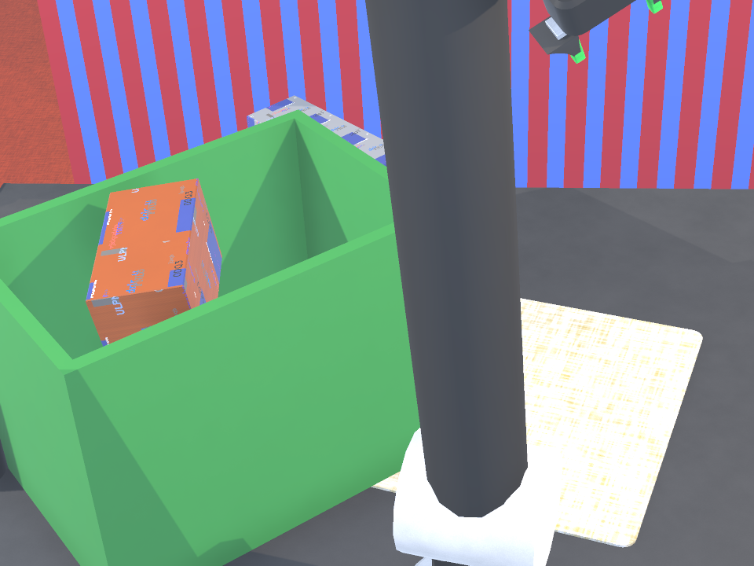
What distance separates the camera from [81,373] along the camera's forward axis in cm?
83.7

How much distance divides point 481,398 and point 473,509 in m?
0.101

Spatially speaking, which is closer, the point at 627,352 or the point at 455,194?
the point at 455,194

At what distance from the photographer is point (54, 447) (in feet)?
3.037

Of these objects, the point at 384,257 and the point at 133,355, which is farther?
the point at 384,257

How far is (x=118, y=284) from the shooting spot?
90.6 centimetres

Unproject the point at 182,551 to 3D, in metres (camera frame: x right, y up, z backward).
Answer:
(-0.138, -0.190, -0.961)

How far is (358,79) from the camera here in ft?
5.313

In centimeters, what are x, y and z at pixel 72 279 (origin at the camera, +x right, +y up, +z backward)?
(-23.2, 0.3, -103.4)

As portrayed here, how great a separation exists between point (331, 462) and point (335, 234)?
7.76 inches

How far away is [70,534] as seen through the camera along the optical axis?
988 millimetres

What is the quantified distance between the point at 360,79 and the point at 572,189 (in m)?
0.341

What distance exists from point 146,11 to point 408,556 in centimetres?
84.8

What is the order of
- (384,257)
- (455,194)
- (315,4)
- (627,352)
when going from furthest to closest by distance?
(315,4) → (627,352) → (384,257) → (455,194)

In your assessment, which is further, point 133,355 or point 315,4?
point 315,4

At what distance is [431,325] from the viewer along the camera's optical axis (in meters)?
0.715

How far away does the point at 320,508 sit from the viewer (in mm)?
1029

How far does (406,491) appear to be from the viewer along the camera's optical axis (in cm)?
83.8

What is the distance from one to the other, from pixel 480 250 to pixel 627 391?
497 mm

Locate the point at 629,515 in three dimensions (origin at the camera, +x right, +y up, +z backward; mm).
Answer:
(189, -173, -1014)

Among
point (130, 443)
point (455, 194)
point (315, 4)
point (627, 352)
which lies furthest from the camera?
point (315, 4)

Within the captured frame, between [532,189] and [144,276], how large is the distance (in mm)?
601

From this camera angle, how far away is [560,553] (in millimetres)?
989
